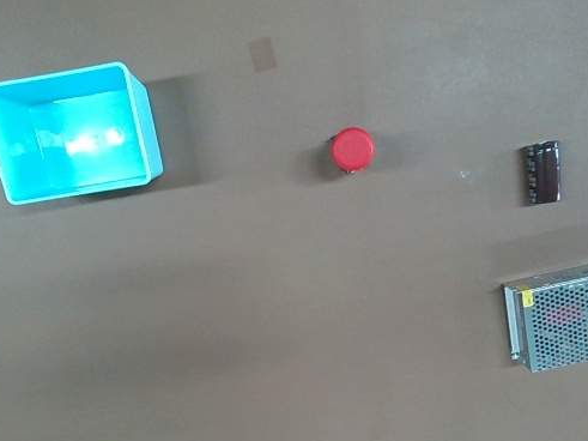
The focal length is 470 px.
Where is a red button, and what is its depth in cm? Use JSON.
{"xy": [352, 143], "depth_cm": 42.4}
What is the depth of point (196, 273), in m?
0.537
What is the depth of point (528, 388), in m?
0.570
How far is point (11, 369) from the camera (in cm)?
57.3
